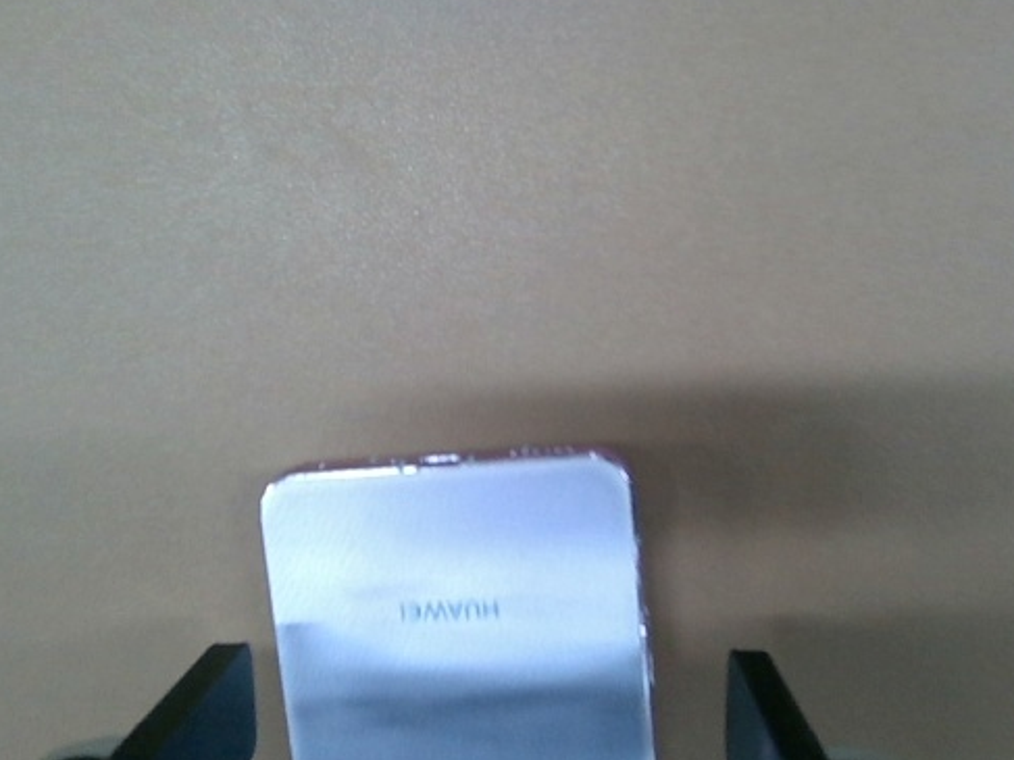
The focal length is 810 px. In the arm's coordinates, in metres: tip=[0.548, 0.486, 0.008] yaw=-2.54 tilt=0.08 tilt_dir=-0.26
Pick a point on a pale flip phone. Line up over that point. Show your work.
Pale flip phone: pixel (461, 654)
Where the gripper would land: (497, 669)
Offset right in the image ≈ -0.006 m
Offset up in the image ≈ 0.008 m
Image right, in the arm's axes = (cos(yaw), sin(yaw)) = (cos(-2.54), sin(-2.54)) = (-0.824, -0.566)
Image up, in the arm's axes = (-sin(yaw), cos(yaw)) = (0.566, -0.824)
Move = offset right × image right + offset up × image up = -0.006 × (-0.824, -0.566) + 0.008 × (0.566, -0.824) = (0.009, -0.003) m
Goal = tip + move = (0.548, 0.486) + (0.009, -0.003) = (0.557, 0.483) m
Distance to move = √(0.009² + (-0.003)²) = 0.009 m
Lined up before the move (within 0.02 m)? 0.009 < 0.02, so yes
